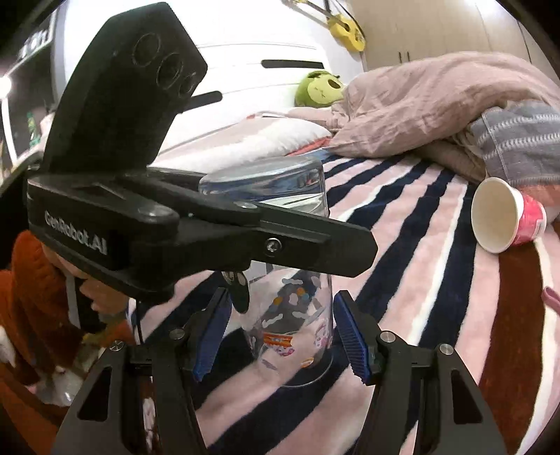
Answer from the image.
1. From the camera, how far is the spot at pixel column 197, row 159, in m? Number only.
0.400
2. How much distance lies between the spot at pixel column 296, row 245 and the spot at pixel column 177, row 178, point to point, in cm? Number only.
8.7
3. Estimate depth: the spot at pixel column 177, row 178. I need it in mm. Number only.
111
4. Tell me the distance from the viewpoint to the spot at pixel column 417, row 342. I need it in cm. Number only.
12.2
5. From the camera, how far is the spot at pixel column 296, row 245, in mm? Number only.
63
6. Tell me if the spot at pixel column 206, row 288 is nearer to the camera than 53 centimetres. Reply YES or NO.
YES
